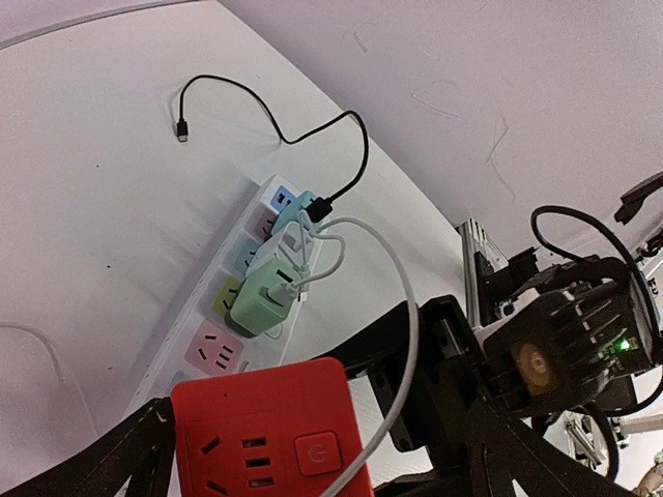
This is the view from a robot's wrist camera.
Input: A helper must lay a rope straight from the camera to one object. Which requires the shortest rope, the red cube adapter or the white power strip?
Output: the red cube adapter
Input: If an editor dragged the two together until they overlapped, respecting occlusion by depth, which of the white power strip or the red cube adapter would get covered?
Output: the white power strip
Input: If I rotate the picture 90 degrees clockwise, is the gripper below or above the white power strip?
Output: below
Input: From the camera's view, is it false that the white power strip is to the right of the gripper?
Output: yes
